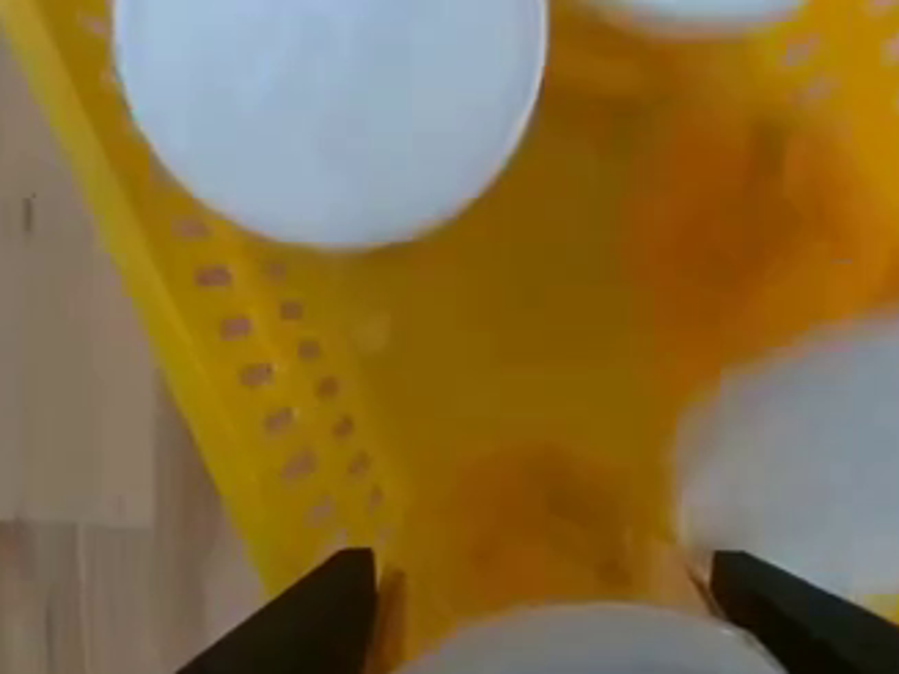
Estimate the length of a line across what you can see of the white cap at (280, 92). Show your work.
True span ≈ 4.2 cm
Endpoints: (127, 92), (537, 92)
Apparent span = 537 - 127 = 410 px
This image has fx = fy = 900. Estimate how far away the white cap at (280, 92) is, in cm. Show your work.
Depth = focal length × true span / apparent span = 900 × 4.2 / 410 = 9.2 cm
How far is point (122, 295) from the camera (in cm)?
16.2
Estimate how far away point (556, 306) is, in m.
0.159
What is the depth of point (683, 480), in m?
0.101
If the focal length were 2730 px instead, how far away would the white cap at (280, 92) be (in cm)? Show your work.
Depth = focal length × true span / apparent span = 2730 × 4.2 / 410 = 28.0 cm
